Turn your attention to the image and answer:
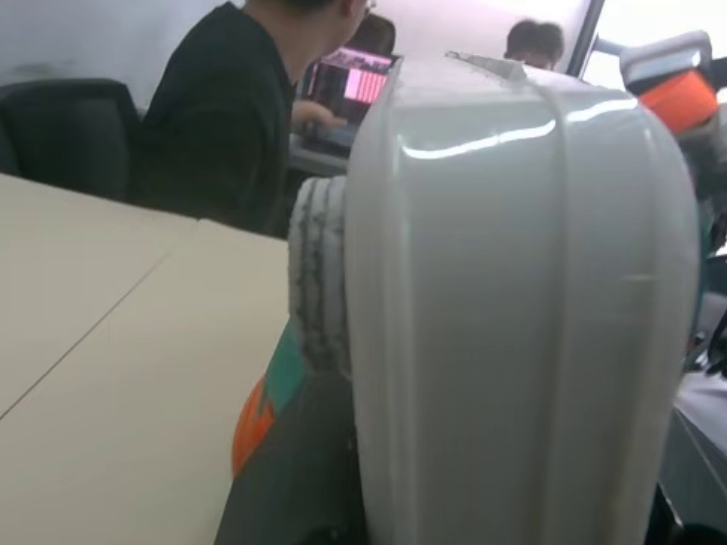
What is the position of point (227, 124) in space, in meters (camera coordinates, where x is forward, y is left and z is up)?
(0.839, 0.188, 0.205)

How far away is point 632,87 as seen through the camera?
316mm

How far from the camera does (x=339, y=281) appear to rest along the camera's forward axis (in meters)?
0.064

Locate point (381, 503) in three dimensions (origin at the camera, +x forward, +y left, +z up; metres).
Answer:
(0.059, -0.002, -0.024)

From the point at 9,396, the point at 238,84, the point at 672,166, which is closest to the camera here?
the point at 672,166

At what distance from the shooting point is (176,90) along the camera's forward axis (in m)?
0.857

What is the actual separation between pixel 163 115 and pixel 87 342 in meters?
0.525

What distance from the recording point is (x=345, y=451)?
0.213ft

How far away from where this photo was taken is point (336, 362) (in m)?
0.065

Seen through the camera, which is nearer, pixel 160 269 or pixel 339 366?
pixel 339 366

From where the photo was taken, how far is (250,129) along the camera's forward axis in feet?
2.792

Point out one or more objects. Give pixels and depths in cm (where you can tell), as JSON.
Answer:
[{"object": "white box", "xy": [512, 348]}, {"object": "seated person", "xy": [236, 106], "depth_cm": 84.3}]

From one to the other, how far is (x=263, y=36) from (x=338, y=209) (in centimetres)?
89.6

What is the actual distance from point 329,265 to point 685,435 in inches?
1.94

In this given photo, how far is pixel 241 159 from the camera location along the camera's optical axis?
849 mm

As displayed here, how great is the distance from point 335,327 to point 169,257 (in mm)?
557

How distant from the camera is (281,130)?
897 millimetres
